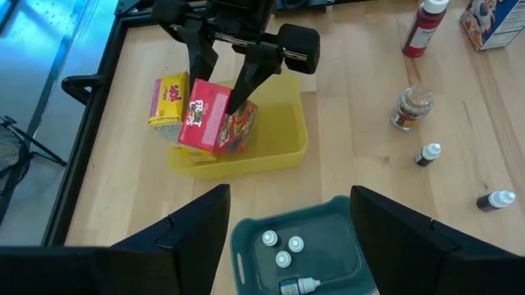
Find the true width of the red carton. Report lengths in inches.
2.7 in

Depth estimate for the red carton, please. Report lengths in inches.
10.9 in

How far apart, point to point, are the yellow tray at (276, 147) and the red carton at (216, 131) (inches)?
5.6 in

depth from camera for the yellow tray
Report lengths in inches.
15.7 in

